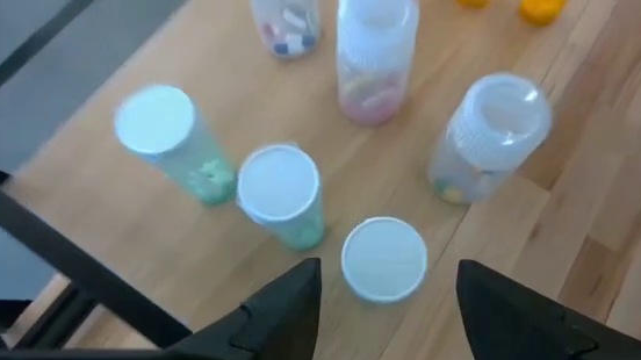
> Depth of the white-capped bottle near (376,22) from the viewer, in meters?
0.143 meters
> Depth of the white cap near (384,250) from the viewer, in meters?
0.117 meters
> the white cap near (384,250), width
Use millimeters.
26 millimeters
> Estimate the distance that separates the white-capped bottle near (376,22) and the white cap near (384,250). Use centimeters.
8.8 centimeters
